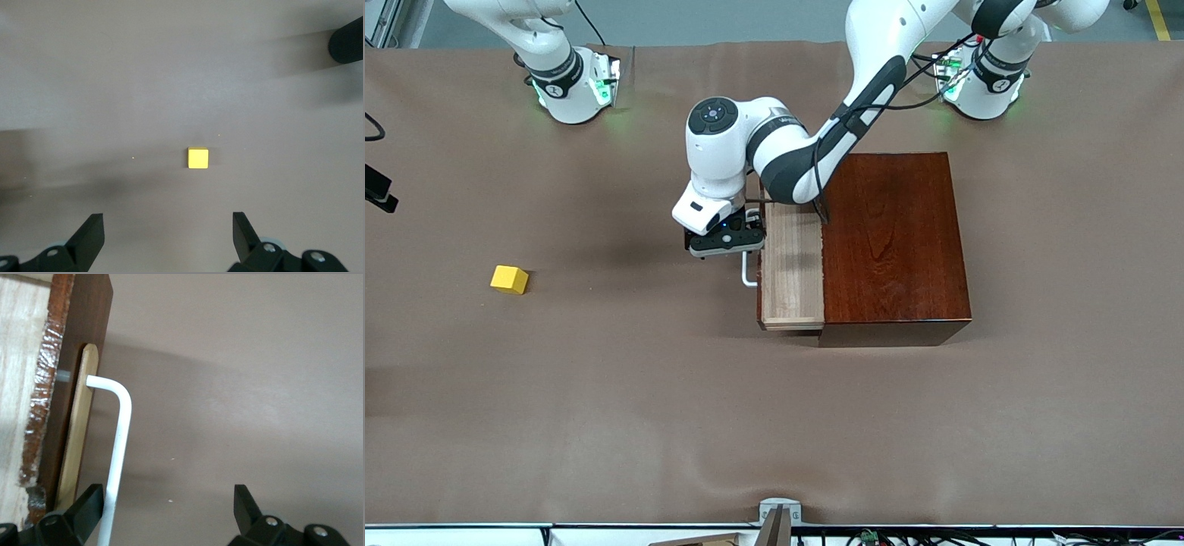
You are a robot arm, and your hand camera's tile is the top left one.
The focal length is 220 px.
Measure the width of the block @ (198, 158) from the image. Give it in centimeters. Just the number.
5.4
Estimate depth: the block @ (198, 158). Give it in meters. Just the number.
0.572
